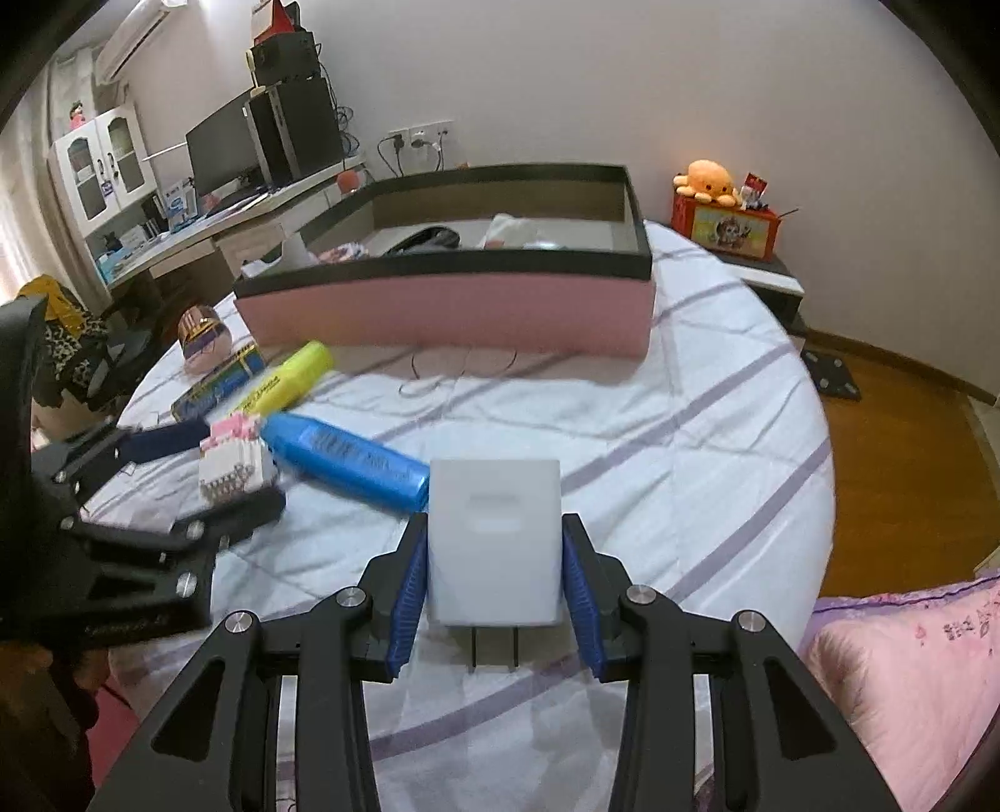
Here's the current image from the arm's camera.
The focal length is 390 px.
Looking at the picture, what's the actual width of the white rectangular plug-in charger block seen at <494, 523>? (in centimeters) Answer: 3.6 cm
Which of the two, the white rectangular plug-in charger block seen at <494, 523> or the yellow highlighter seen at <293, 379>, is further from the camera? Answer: the yellow highlighter
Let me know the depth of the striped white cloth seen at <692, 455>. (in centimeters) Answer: 14.3 cm
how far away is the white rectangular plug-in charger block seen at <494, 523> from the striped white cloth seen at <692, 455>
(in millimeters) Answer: 91 mm
